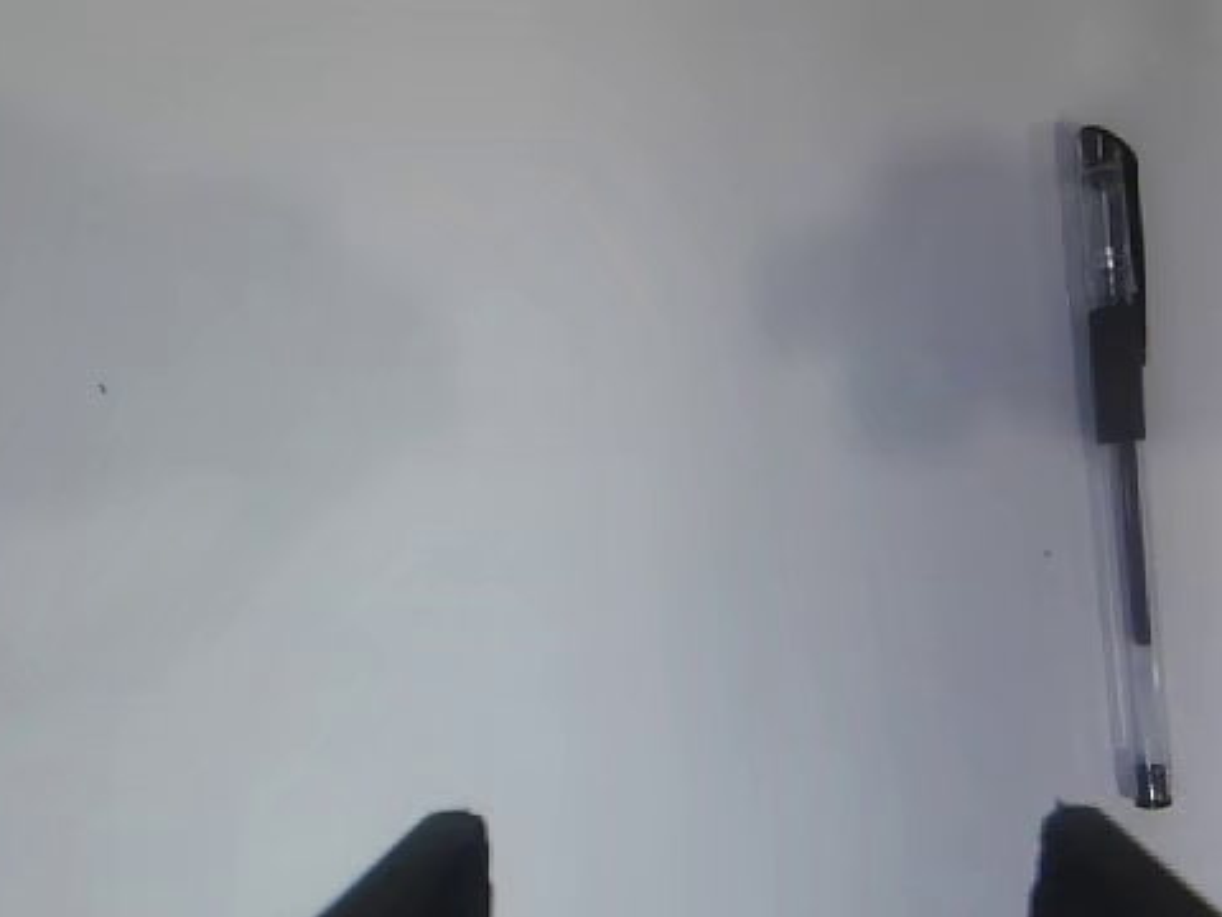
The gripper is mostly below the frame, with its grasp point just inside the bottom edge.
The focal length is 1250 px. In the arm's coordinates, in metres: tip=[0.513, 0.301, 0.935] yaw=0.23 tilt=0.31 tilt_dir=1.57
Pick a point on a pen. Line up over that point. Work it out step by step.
Pen: pixel (1108, 171)
Going straight down, the gripper lands at: (701, 664)
Offset right in the image ~ 0.088 m
Offset up in the image ~ 0.108 m
Image right, in the arm's axes = (cos(yaw), sin(yaw)) = (cos(0.23), sin(0.23)) = (0.974, 0.228)
Image up, in the arm's axes = (-sin(yaw), cos(yaw)) = (-0.228, 0.974)
Move = offset right * image right + offset up * image up = 0.088 * (0.974, 0.228) + 0.108 * (-0.228, 0.974) = (0.061, 0.125) m
Target = tip + move = (0.513, 0.301) + (0.061, 0.125) = (0.574, 0.426) m
Distance to move = sqrt(0.061**2 + 0.125**2) = 0.139 m
Lined up already (within 0.02 m)? 0.139 >= 0.02, so no
